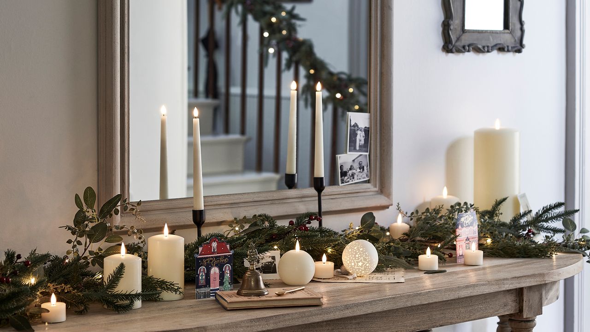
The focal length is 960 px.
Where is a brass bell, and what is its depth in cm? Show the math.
Location: (252, 277)
Endpoints: (252, 243), (252, 296)
Size in pixels = 296 - 243 = 53 px
Actual size ≈ 11.0 cm
Distance from the camera = focal length * actual size / size in pixels = 960 * 11.0 / 53 = 199.2 cm
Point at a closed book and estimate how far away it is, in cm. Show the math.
Location: (268, 299)
Endpoints: (217, 300), (321, 297)
Size in pixels = sqrt((321 - 217)^2 + (300 - 297)^2) = 104 px
Actual size ≈ 21.3 cm
Distance from the camera = focal length * actual size / size in pixels = 960 * 21.3 / 104 = 196.6 cm
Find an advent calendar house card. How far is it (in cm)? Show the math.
Location: (214, 269)
Endpoints: (209, 297), (217, 239)
Size in pixels = sqrt((217 - 209)^2 + (297 - 239)^2) = 59 px
Actual size ≈ 12.7 cm
Distance from the camera = focal length * actual size / size in pixels = 960 * 12.7 / 59 = 206.6 cm
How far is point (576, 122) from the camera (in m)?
2.953
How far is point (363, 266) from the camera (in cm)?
217.8
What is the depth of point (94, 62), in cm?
214.7
